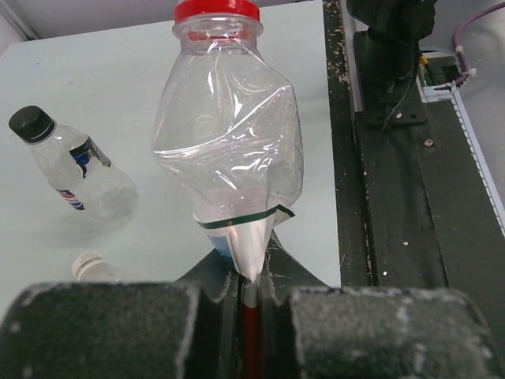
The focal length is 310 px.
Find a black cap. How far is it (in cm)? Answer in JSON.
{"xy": [32, 124], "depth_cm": 26.2}
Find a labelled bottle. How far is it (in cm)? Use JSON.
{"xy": [87, 178], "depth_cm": 30.6}
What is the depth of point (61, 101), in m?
0.541
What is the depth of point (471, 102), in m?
0.382
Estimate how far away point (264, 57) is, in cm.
50.5
